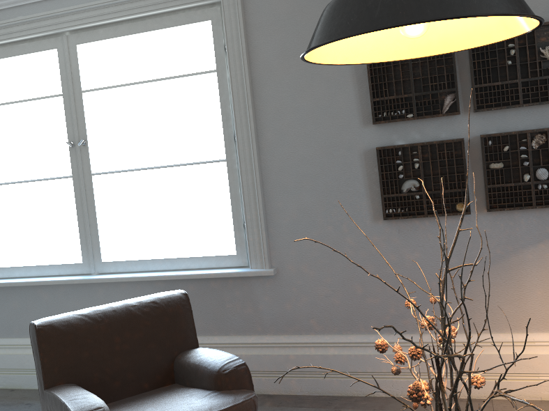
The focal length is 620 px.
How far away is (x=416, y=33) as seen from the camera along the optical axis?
4.33 ft

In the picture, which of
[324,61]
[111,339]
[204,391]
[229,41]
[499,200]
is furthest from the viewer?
[229,41]

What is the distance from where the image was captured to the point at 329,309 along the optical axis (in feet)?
12.2

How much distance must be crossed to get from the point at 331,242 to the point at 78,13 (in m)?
2.20

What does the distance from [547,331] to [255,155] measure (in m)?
1.88

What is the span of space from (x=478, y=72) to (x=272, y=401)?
2.21m

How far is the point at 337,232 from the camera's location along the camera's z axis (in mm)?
3656

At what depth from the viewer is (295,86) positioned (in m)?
3.63

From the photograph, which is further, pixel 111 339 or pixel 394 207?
pixel 394 207

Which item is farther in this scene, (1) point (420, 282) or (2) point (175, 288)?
(2) point (175, 288)

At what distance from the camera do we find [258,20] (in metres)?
3.65

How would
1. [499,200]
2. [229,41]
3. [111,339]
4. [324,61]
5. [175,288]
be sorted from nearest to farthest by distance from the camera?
1. [324,61]
2. [111,339]
3. [499,200]
4. [229,41]
5. [175,288]

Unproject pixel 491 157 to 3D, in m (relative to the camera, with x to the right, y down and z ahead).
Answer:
(1.16, -0.26, 3.36)

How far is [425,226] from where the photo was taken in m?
3.51

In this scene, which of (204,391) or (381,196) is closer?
(204,391)

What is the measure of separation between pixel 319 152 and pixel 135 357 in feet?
5.05

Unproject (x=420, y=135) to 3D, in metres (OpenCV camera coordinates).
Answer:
(0.81, -0.39, 3.47)

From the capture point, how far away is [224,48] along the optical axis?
3765mm

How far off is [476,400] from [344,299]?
2.92 ft

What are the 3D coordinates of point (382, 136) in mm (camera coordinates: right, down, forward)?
(613, -391, 3526)

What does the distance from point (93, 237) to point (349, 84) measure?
198 centimetres

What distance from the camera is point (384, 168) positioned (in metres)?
3.47

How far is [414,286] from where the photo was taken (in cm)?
357
